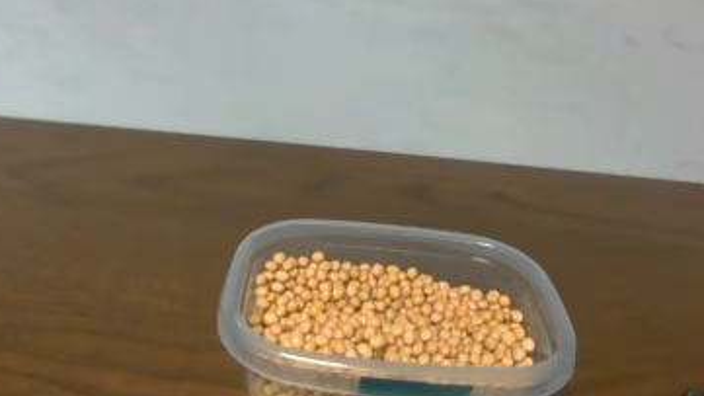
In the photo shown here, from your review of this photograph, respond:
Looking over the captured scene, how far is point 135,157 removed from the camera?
0.563 metres

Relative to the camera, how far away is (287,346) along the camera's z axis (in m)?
0.256

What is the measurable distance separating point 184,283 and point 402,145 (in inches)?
11.62

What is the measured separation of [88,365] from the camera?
0.327m

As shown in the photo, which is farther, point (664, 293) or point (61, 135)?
point (61, 135)

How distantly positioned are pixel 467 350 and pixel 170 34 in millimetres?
419

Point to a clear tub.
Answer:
(233, 346)

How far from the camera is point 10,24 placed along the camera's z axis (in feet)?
1.847

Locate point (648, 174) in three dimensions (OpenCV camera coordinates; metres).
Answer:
(0.297, -0.023, 0.643)

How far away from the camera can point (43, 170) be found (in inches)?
20.68

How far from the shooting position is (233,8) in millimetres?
567

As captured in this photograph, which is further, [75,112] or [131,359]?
[75,112]

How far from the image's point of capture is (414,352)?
0.914ft

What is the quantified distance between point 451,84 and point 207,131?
0.236m

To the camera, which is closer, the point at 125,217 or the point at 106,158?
the point at 125,217

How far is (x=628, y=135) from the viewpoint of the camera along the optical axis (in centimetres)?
63.2

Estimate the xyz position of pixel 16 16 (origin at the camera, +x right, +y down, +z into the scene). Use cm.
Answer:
(-29.5, -15.9, 56.0)

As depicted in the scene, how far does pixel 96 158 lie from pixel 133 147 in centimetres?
3.8
